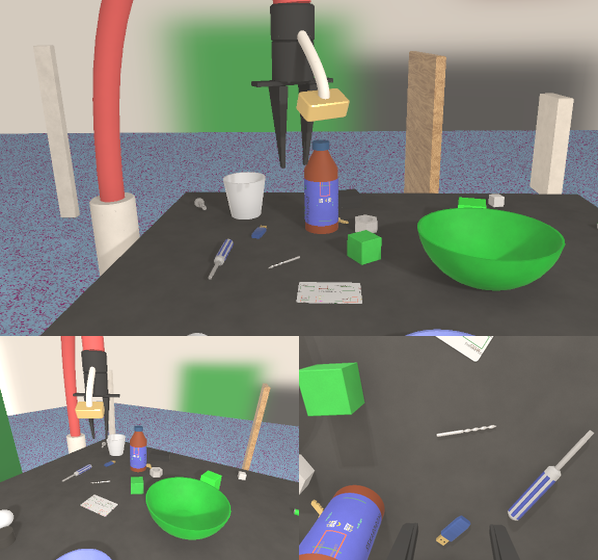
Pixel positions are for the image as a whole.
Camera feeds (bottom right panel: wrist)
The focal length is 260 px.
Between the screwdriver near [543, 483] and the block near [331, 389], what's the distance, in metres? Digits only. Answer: 0.216
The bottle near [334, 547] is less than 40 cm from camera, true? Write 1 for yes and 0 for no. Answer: 1
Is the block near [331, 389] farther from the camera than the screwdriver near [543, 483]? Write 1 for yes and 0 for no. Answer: 0
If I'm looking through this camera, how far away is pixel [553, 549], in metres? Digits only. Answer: 0.324
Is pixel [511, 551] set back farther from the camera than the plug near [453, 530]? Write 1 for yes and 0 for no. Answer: 0
